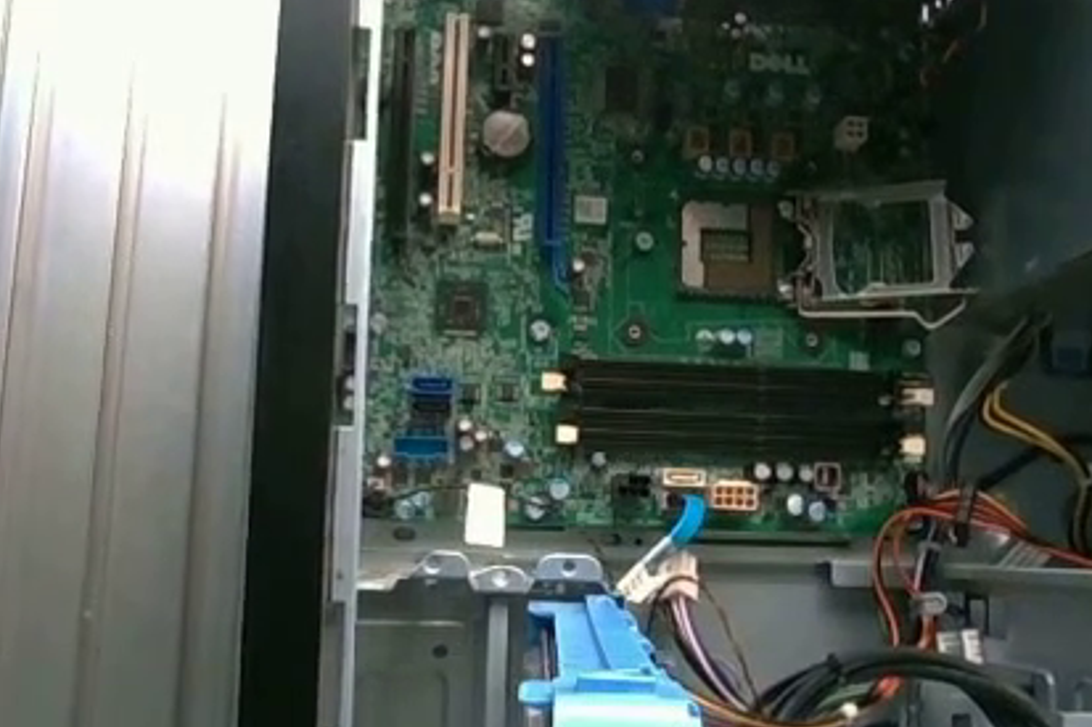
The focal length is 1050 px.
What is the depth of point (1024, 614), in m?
0.362
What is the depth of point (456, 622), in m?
0.428
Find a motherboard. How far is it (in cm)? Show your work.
Pixel: (672, 249)
Endpoints: (655, 525), (682, 8)
Span in the image = sqrt((682 - 655)^2 + (525 - 8)^2) = 518 px
Real span: about 22.1 cm
Depth = focal length * real span / span in the image = 1050 * 22.1 / 518 = 44.8 cm
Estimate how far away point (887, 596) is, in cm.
42.8
